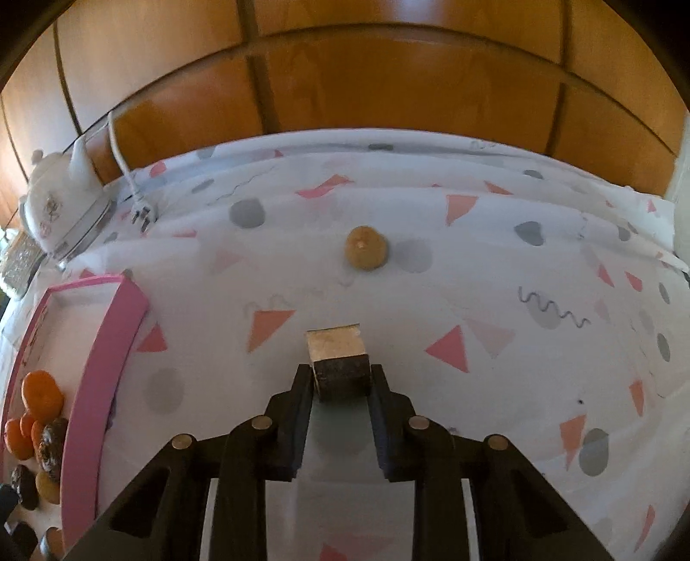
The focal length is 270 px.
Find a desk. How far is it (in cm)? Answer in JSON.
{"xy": [474, 276], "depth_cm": 15.8}
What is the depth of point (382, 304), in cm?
15.2
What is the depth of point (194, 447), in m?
0.063
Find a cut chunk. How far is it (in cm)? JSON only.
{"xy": [339, 360], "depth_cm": 10.4}
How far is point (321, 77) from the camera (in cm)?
22.0
